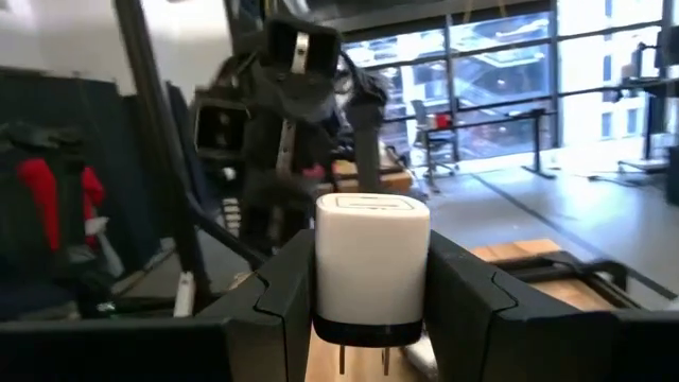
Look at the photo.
Taking depth into account, the spot at pixel x=403, y=108 and the spot at pixel x=640, y=167 are 2.45 metres apart.
Of the spot at pixel x=640, y=167 and the spot at pixel x=370, y=340, nearest the camera position is the spot at pixel x=370, y=340.
Comparing the spot at pixel x=574, y=178 with the spot at pixel x=403, y=108, the object at greater depth is the spot at pixel x=403, y=108.
From the look of it, the spot at pixel x=654, y=135 is 3.35 metres from the camera.
The spot at pixel x=156, y=275 lies at roughly 2.90 metres from the camera.
The estimated distance from the spot at pixel x=574, y=178 to the spot at pixel x=370, y=340 is 4.26 metres.
The estimated depth of the spot at pixel x=376, y=305 from the camera is 0.09 metres.
